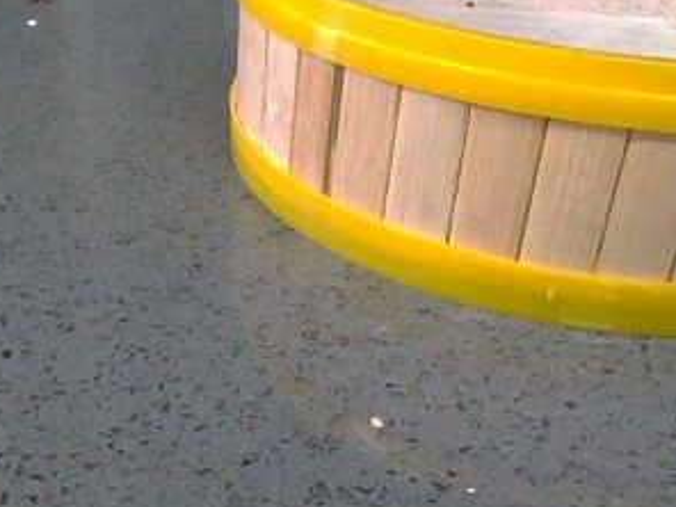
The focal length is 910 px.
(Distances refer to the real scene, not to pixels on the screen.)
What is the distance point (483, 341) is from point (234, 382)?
0.062 meters

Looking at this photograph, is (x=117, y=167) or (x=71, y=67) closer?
(x=117, y=167)

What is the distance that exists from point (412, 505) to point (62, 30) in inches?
12.26

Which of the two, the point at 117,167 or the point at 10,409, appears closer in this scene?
the point at 10,409

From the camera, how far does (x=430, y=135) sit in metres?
0.221

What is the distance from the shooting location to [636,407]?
20.5cm

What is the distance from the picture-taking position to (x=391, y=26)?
0.216 m

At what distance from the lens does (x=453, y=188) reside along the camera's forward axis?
224 millimetres

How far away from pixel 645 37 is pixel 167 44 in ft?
0.642

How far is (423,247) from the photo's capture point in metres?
0.233

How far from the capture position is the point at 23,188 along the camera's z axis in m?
0.271

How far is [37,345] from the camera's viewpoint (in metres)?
0.204

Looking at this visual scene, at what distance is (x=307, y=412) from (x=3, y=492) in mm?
64

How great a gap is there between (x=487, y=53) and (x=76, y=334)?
0.370 feet

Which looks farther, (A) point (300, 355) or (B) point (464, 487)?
(A) point (300, 355)

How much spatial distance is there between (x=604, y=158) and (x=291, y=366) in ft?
0.274

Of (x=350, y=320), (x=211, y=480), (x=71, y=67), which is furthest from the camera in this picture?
(x=71, y=67)

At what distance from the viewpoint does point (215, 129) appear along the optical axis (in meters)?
0.323

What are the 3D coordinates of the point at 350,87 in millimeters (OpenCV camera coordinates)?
(3, -41, 228)

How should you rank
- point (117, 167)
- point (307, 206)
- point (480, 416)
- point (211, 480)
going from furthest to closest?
point (117, 167) → point (307, 206) → point (480, 416) → point (211, 480)

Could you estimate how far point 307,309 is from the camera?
0.747 ft

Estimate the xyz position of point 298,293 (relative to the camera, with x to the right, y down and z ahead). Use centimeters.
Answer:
(-1.1, 1.0, 23.4)

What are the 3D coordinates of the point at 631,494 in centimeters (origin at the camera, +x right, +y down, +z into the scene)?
(5.7, 4.7, 18.1)
